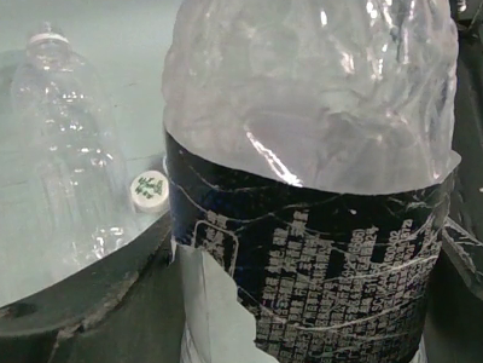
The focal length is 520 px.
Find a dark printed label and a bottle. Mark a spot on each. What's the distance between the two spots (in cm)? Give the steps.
Dark printed label: at (324, 254), depth ≈ 8.9 cm
Bottle: at (309, 76), depth ≈ 8.6 cm
Gap in the image plane ≈ 3.0 cm
Depth gap = 8.9 − 8.6 = 0.3 cm
Straight-line distance = √(gap in the image plane² + depth gap²) = √(3.0² + 0.3²) = 3.0 cm
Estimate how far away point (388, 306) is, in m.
0.097
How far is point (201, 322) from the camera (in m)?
0.101
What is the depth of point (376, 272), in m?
0.093
